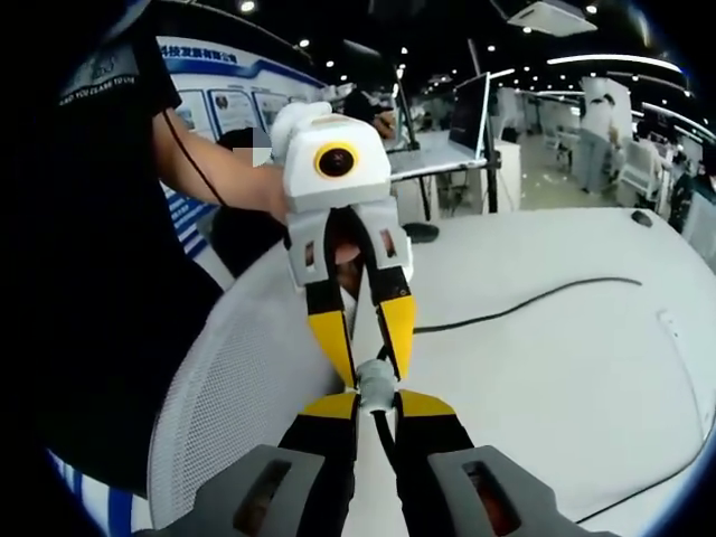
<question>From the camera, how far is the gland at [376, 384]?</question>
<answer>4.4 in.</answer>
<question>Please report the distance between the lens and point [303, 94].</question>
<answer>96.6 in.</answer>
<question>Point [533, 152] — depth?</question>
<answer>136.9 in.</answer>
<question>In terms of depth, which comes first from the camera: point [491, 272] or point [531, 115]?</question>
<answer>Point [491, 272].</answer>
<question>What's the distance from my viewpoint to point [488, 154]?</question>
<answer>22.2 in.</answer>
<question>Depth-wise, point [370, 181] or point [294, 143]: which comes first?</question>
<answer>Point [294, 143].</answer>
